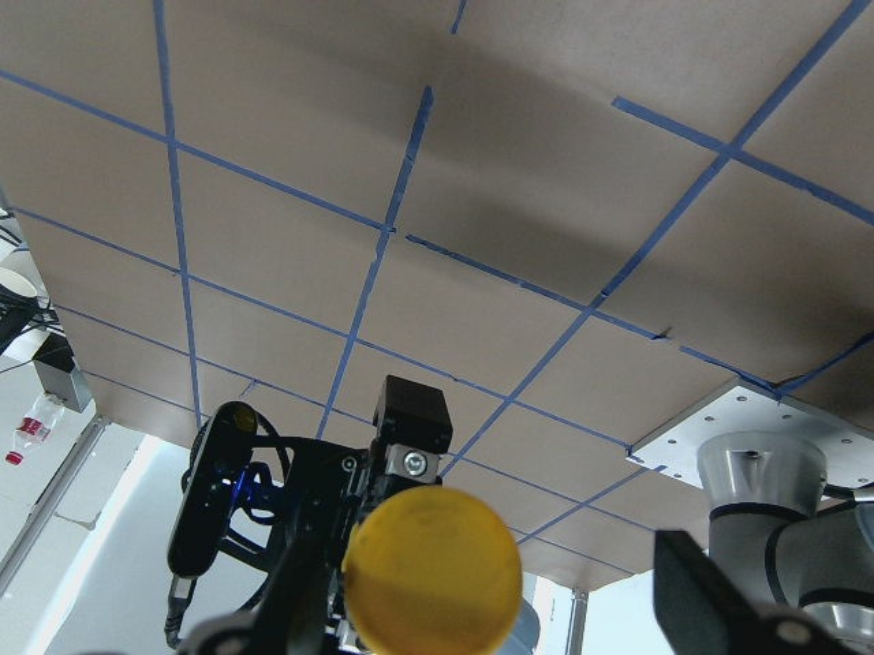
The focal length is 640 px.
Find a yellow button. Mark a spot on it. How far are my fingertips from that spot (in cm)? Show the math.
Where the fingertips would meet: at (486, 556), depth ≈ 16.0 cm
Yellow button: at (432, 569), depth ≈ 15.5 cm
Forward = object depth − fingertip depth = 15.5 − 16.0 = -0.5 cm
Right of the fingertips ≈ -1.4 cm
Down from the fingertips ≈ 0.1 cm
Distance = √(forward² + right² + down²) = √((-0.5)² + (-1.4)² + 0.1²) = 1.5 cm
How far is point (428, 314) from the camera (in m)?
0.789
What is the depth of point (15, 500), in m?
1.651
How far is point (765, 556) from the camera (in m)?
0.683
